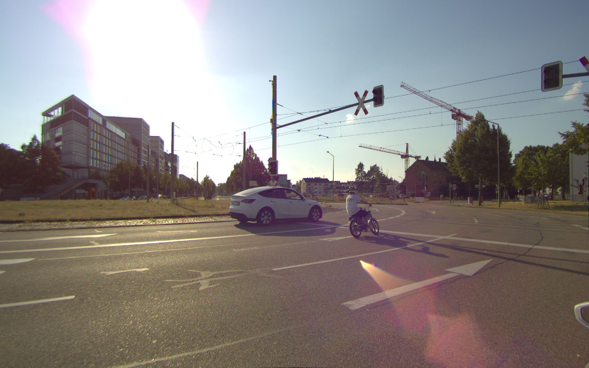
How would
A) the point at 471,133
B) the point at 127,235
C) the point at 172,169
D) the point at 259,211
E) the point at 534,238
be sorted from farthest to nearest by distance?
the point at 471,133 → the point at 172,169 → the point at 259,211 → the point at 534,238 → the point at 127,235

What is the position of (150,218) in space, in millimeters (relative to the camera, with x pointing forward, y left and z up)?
(13245, 6430, -1342)

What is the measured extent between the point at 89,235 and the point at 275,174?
1168 cm

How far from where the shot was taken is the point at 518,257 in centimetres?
689

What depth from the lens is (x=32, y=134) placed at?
58344mm

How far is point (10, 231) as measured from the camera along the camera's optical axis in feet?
32.1

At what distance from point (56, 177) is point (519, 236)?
2967 inches

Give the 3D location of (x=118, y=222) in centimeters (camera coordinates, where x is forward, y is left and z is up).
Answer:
(1191, 705, -138)

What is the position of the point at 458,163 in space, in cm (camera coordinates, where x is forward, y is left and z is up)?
(4066, -2181, 293)

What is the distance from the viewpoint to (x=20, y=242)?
7990mm

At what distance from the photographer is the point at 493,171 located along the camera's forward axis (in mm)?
37917

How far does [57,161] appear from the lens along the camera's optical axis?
61.8 m

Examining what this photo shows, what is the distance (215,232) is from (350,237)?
4.50 meters

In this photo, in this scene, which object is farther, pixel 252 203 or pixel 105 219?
pixel 105 219

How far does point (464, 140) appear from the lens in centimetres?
4005

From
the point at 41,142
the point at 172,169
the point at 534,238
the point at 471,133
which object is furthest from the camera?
the point at 41,142

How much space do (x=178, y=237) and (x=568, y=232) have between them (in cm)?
1393

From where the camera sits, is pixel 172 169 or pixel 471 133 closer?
pixel 172 169

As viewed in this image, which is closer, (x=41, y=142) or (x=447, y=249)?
(x=447, y=249)

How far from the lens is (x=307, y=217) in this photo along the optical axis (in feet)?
46.2

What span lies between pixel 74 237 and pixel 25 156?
64904 millimetres

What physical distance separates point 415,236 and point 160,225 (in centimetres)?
937

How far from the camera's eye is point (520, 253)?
733cm
